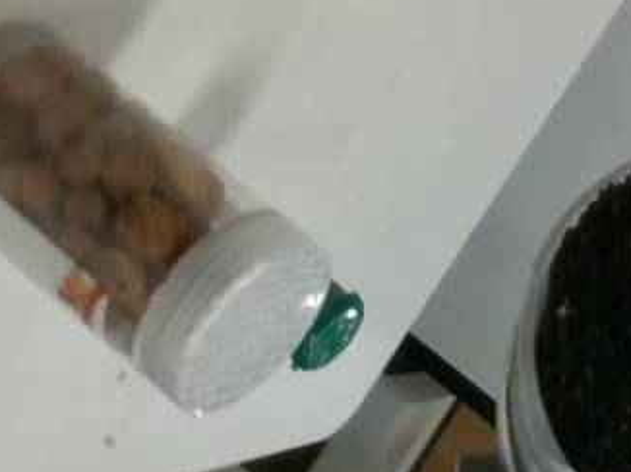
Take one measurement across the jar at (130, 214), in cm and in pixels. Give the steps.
Actual size ≈ 6.0 cm
Opposite edges: (60, 296), (190, 145)
Size in the image = √((190 - 60)² + (296 - 145)²) = 199 px
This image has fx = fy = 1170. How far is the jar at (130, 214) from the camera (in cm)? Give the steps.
Distance from the camera = focal length × actual size / size in the image = 1170 × 6.0 / 199 = 35.3 cm
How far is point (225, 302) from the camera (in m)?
0.330
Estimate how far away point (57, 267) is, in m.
0.345
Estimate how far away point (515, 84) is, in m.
0.707
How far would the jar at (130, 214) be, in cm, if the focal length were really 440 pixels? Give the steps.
Distance from the camera = focal length × actual size / size in the image = 440 × 6.0 / 199 = 13.3 cm
